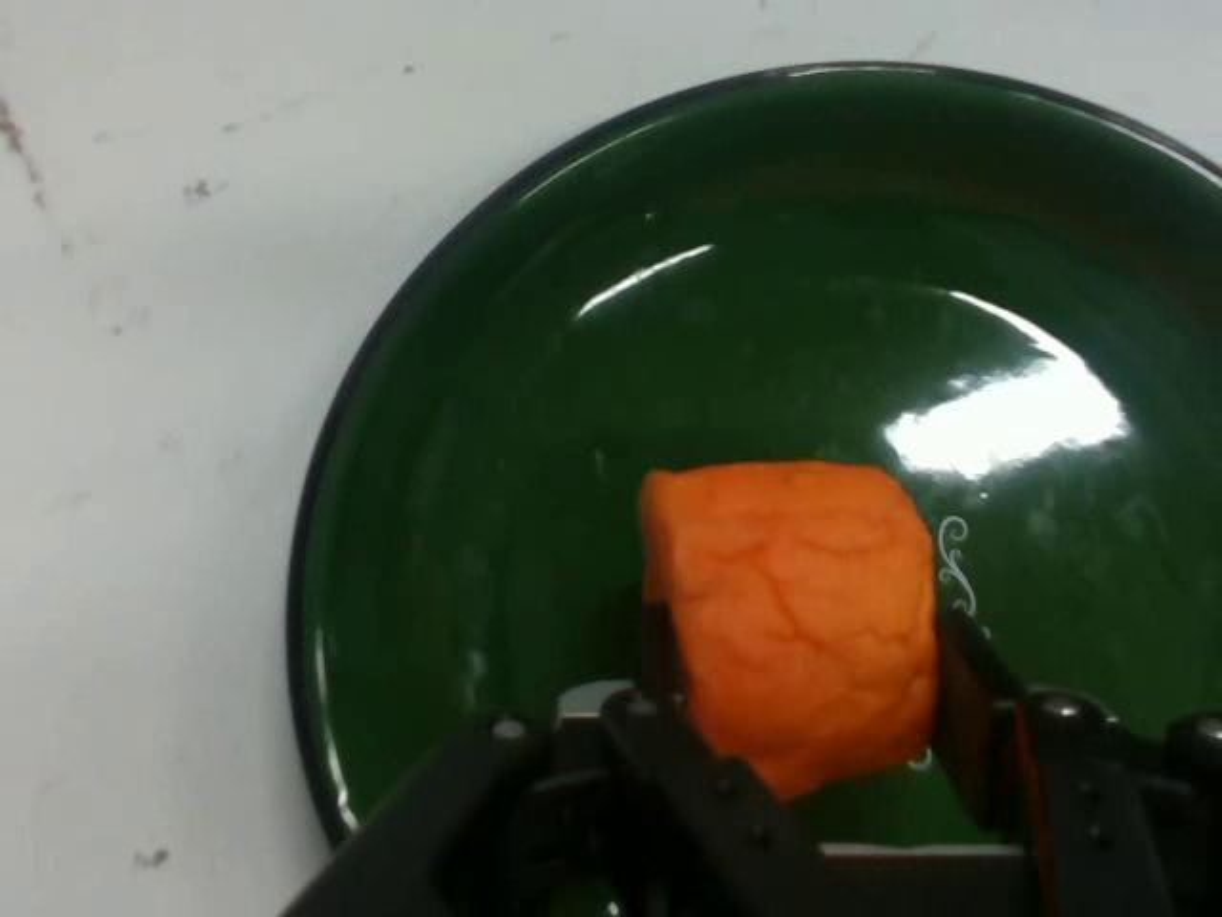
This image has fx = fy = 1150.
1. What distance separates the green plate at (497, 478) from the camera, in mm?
259 mm
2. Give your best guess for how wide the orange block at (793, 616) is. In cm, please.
4.1 cm
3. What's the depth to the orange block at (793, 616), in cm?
17.8 cm
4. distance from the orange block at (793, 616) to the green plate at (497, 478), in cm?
9.9 cm
